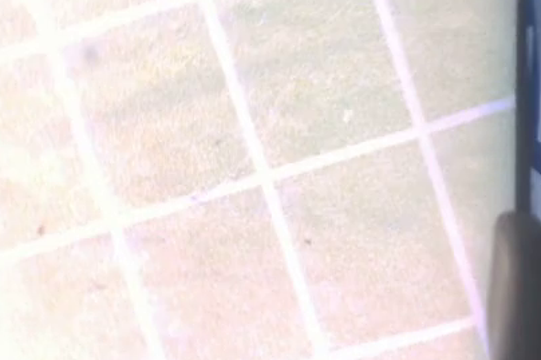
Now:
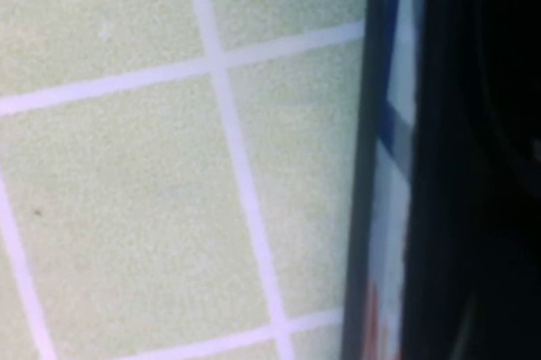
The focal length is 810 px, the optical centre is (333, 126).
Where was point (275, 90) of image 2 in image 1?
[462, 146]
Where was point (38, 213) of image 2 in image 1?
[308, 242]
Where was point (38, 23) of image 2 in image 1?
[303, 115]
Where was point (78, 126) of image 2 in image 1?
[331, 181]
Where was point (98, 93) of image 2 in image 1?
[343, 158]
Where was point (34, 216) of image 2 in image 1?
[305, 244]
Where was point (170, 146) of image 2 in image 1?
[393, 190]
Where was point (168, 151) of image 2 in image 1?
[392, 194]
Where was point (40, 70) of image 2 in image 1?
[306, 146]
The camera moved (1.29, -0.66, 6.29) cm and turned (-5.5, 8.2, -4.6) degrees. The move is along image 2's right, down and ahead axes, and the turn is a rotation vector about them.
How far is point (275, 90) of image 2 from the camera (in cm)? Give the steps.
In image 1: (462, 146)
Lens distortion: small
Corrected for the turn = (462, 146) rotated by (5.5, -8.2, 4.6) degrees = (346, 74)
Parallax in x = 346 − 275 = 71 px
Pixels from centre = 346 − 333 = 13 px
Depth = (focal length × move right − pixels from centre × move ahead) ÷ parallax = (810 × 1.29 − 13 × 6.29) ÷ 71 = (1044.9 − 81.77) ÷ 71 = 963.13 ÷ 71 = 13.6 cm
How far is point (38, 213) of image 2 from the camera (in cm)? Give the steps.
In image 1: (308, 242)
Lens distortion: small
Corrected for the turn = (308, 242) rotated by (5.5, -8.2, 4.6) degrees = (185, 158)
Parallax in x = 185 − 38 = 147 px
Pixels from centre = 185 − 333 = -148 px
Depth = (focal length × move right − pixels from centre × move ahead) ÷ parallax = (810 × 1.29 − (-148) × 6.29) ÷ 147 = (1044.9 − (-930.92)) ÷ 147 = 1975.82 ÷ 147 = 13.4 cm
